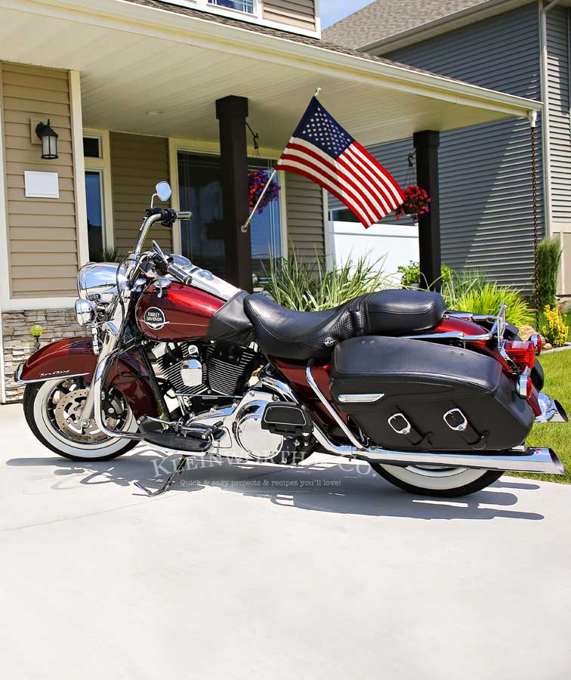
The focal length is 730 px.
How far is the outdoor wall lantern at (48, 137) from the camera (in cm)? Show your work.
Edges: (42, 121), (52, 160)
Real size: about 33.8 cm
Apparent size = sqrt((52 - 42)^2 + (160 - 121)^2) = 40 px
Depth = focal length * real size / apparent size = 730 * 33.8 / 40 = 616.8 cm
